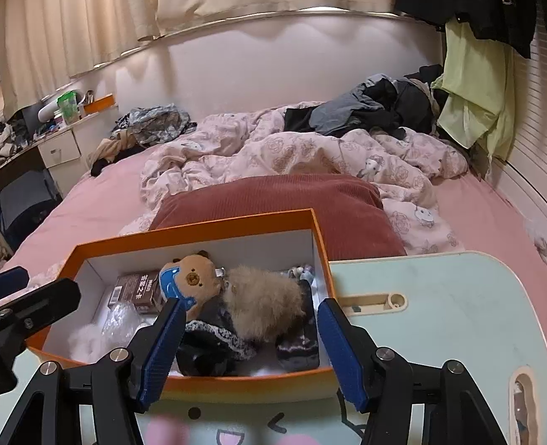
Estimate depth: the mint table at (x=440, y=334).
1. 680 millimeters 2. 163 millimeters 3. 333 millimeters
2
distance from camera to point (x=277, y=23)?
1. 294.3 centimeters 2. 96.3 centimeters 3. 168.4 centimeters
2
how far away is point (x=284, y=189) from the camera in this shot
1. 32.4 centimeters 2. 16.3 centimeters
1
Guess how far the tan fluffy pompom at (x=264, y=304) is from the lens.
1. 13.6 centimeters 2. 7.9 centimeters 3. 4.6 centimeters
1
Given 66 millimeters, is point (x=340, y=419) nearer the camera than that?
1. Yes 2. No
2
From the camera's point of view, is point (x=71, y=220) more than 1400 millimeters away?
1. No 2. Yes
1
